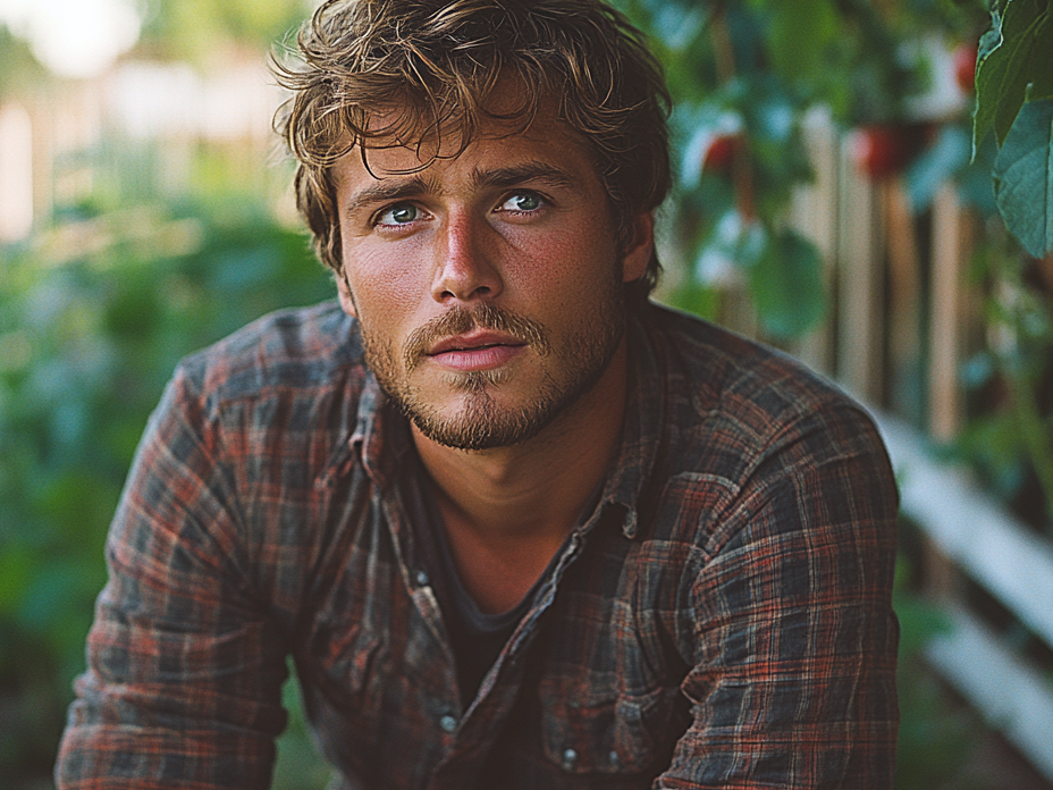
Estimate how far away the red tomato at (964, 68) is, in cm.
247.5
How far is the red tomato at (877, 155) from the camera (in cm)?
290.4
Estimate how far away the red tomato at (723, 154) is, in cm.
191.1
